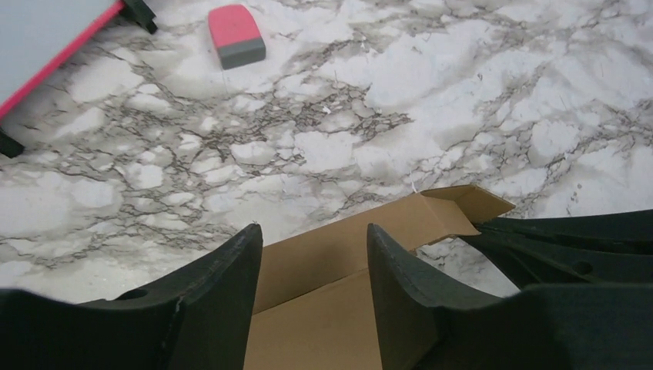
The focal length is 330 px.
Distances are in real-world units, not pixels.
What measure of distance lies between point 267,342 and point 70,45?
0.291 m

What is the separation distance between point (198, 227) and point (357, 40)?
247mm

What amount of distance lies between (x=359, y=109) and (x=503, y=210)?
0.176m

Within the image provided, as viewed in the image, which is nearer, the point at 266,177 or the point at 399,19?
the point at 266,177

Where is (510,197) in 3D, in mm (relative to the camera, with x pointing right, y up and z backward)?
(191, -9, -350)

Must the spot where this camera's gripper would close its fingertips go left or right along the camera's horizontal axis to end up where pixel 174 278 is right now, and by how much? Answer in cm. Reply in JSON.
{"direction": "left", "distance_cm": 3.3}

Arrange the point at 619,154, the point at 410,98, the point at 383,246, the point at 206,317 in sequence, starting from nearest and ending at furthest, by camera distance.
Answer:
the point at 206,317 < the point at 383,246 < the point at 410,98 < the point at 619,154

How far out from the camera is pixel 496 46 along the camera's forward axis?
1.269 ft

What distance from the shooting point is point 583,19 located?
0.423 metres

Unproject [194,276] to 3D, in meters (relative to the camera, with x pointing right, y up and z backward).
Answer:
(-0.035, -0.023, -0.087)

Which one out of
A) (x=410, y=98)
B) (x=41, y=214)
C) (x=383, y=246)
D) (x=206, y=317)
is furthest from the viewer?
(x=410, y=98)

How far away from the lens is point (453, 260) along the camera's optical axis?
12.79 inches

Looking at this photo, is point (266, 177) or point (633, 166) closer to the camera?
point (266, 177)

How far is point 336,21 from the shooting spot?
0.352 meters

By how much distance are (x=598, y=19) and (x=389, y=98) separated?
1.065 ft

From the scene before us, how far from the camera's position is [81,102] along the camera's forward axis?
286mm

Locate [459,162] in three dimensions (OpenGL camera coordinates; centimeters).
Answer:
(13.5, 2.8, -34.7)

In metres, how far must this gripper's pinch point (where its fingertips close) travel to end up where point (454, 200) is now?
0.103

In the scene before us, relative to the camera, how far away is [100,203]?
10.76 inches

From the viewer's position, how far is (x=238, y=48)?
11.81 inches

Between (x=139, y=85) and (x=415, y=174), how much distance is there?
0.891 ft

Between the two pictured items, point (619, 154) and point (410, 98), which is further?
point (619, 154)

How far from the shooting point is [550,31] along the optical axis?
40.8 centimetres

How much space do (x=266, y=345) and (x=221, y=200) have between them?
0.128m

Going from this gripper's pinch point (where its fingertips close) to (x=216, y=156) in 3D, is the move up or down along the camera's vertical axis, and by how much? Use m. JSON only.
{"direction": "up", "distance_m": 0.048}

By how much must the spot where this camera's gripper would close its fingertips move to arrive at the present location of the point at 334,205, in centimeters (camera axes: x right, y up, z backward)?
(1.2, 0.3, -16.3)

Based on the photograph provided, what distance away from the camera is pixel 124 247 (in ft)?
0.888
